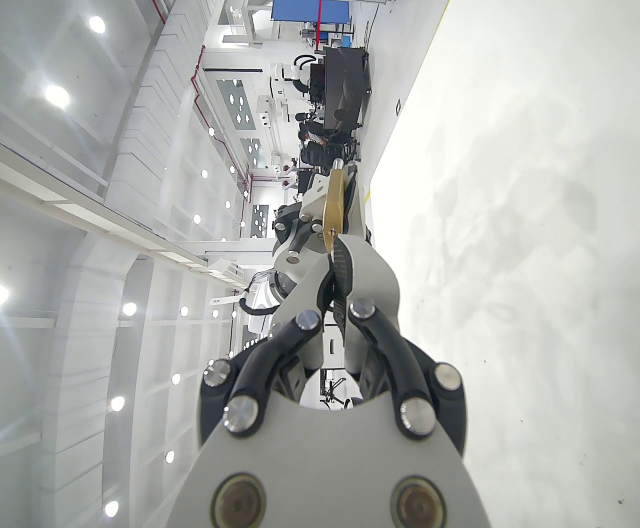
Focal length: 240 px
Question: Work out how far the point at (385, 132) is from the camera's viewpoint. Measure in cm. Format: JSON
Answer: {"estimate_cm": 277.5}

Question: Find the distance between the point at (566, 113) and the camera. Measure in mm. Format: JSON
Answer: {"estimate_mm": 151}

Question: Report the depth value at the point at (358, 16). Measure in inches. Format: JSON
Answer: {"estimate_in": 161.7}

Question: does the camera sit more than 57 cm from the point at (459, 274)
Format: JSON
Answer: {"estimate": false}

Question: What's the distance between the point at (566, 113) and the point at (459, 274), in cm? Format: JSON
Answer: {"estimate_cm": 18.2}

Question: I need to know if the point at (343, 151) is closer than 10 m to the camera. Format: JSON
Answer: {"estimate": true}

